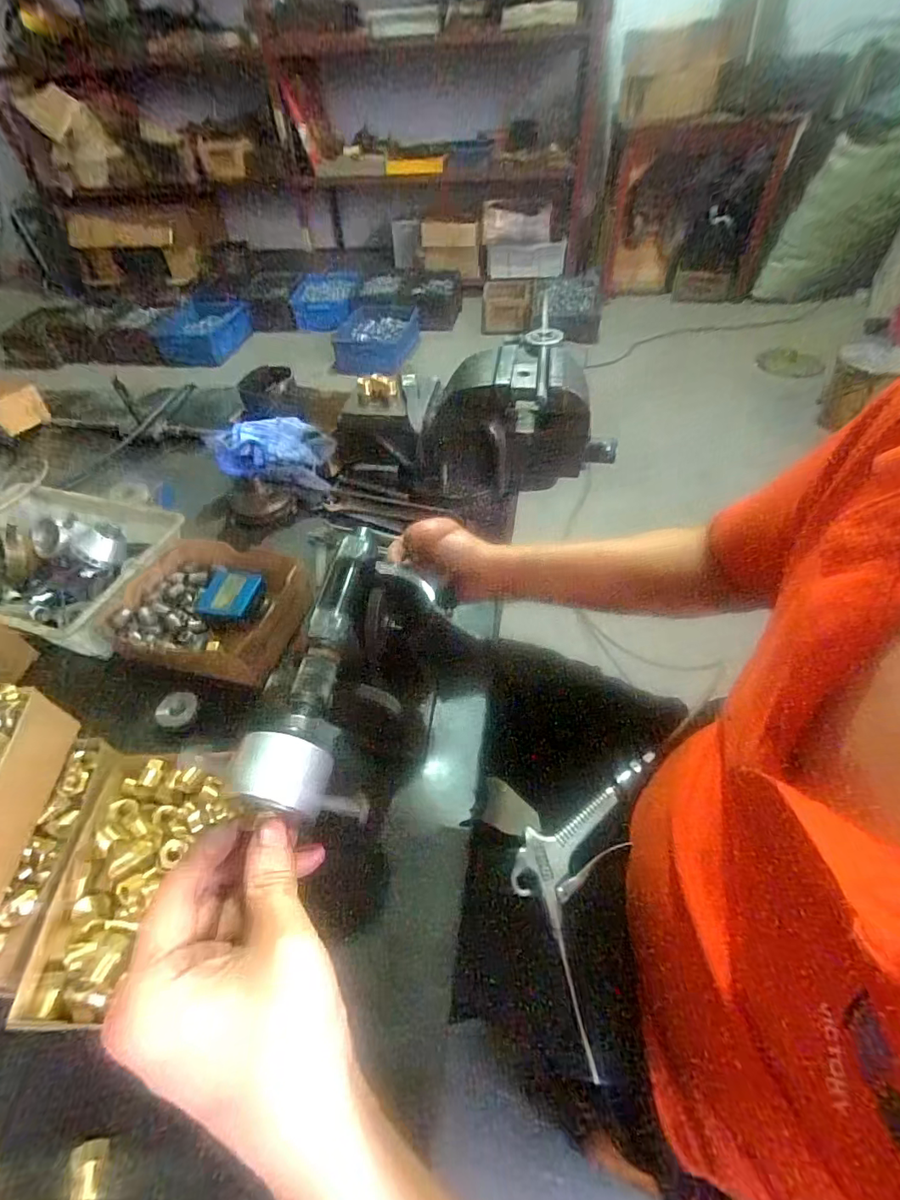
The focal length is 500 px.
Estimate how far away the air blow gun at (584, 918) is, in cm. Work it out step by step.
Edge pixels: (633, 759), (599, 1088)
Physical size: about 29.0 cm
Size in the image = sqrt((633 - 599)^2 + (1088 - 759)^2) = 331 px
Depth = focal length * physical size / size in the image = 500 * 29.0 / 331 = 43.8 cm
